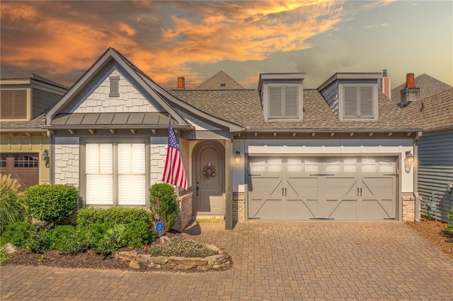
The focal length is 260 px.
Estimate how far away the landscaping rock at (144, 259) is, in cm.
677.3
